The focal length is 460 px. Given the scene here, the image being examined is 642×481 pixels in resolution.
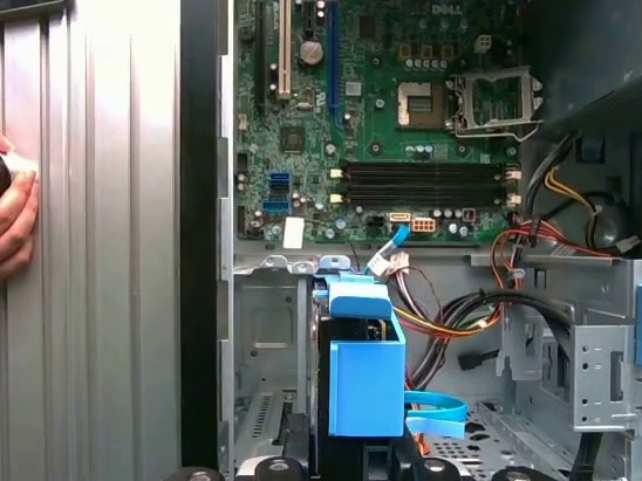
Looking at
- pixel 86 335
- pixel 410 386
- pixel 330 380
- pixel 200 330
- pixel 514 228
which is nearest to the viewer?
pixel 330 380

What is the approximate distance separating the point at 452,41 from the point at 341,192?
0.531 ft

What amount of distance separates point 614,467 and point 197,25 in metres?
0.34

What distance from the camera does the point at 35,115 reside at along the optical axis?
1.348 ft

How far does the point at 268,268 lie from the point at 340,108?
19.7 cm

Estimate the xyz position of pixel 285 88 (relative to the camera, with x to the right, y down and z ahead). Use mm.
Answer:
(-30, -126, 387)

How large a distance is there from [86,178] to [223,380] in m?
0.26

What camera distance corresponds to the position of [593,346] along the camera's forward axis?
10.06 inches

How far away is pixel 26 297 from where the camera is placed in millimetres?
407

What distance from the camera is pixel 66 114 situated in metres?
0.41

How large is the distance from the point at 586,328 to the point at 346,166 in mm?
217

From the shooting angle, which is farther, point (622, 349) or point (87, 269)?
point (87, 269)

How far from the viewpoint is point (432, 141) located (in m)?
0.40

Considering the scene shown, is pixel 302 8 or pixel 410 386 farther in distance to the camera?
pixel 302 8

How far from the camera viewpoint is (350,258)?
0.40 metres

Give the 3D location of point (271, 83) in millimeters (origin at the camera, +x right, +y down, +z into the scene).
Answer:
(-42, -132, 393)

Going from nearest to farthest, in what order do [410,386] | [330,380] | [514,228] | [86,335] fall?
[330,380] < [410,386] < [514,228] < [86,335]

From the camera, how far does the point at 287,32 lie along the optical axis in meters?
0.39

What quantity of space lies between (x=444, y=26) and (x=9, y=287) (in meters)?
0.44

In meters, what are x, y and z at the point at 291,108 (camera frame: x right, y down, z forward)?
(-0.025, -0.112, 0.397)

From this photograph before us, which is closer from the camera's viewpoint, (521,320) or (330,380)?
(330,380)

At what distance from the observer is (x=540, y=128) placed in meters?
0.38

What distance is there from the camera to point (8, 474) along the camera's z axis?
404 mm
